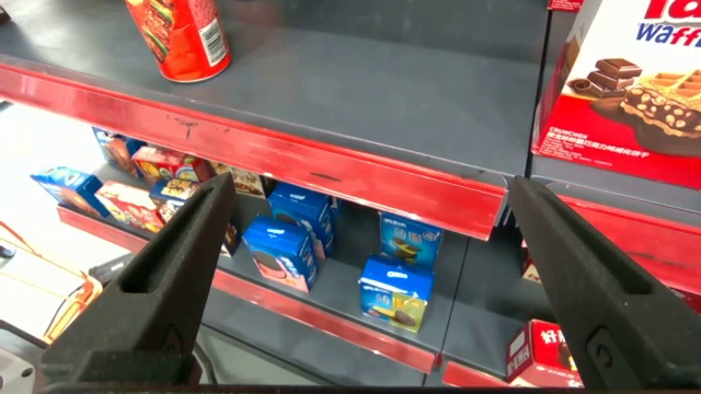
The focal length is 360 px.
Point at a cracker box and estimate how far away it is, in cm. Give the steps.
Location: (395, 284)
Endpoints: (359, 280), (428, 303)
Apparent size = sqrt((428 - 359)^2 + (303 - 280)^2) = 73 px
True size: about 9.8 cm
Depth = focal length * true size / apparent size = 360 * 9.8 / 73 = 48.3 cm
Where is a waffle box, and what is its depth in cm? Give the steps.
Location: (278, 241)
Endpoints: (243, 237), (316, 264)
Apparent size = sqrt((316 - 243)^2 + (264 - 237)^2) = 78 px
True size: about 13.0 cm
Depth = focal length * true size / apparent size = 360 * 13.0 / 78 = 60.0 cm
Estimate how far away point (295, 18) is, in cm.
40.1
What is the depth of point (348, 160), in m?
0.261
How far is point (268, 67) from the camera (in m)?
0.340
